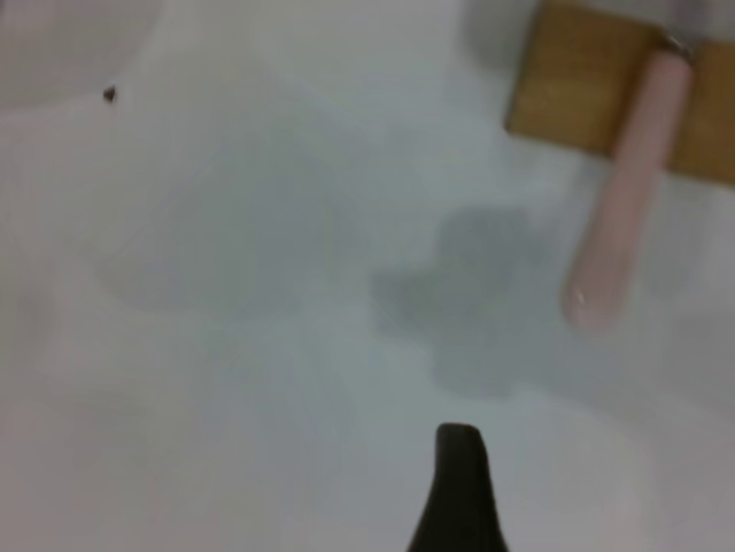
Report the depth difference of the surface at column 400, row 524 with respect to the surface at column 511, row 66.
Answer:
Approximately 4.2 cm
In this picture, how far from the camera is the surface at column 275, row 334?
Answer:
Approximately 23.2 cm
Which has the lower depth value, the surface at column 120, row 28 or the surface at column 612, row 107?
Answer:
The surface at column 612, row 107
How far off is the surface at column 485, row 418 from whoever took this picture?
Answer:
Approximately 22.9 cm
Estimate depth: the surface at column 32, row 89.
Answer:
Approximately 22.4 cm
How far is the surface at column 275, row 334 located from the surface at column 120, row 28?
Answer:
Approximately 10.6 cm
